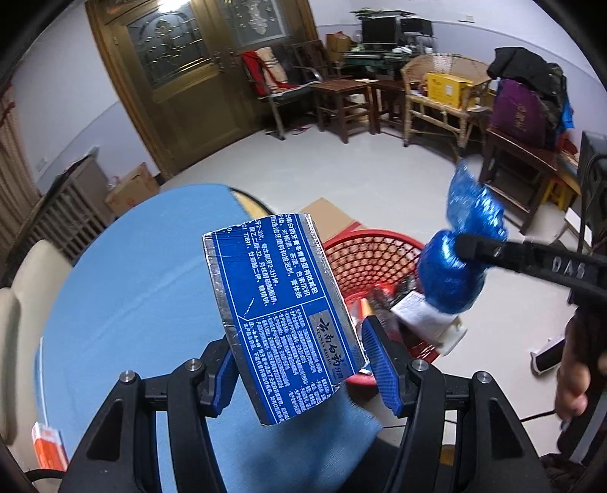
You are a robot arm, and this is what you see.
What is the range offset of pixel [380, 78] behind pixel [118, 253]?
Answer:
1.19 m
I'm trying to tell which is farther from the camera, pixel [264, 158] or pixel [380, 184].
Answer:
pixel [264, 158]
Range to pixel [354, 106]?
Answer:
1.51 m
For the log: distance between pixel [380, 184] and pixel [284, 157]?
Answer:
0.88 m
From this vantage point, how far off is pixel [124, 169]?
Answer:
1.78 m
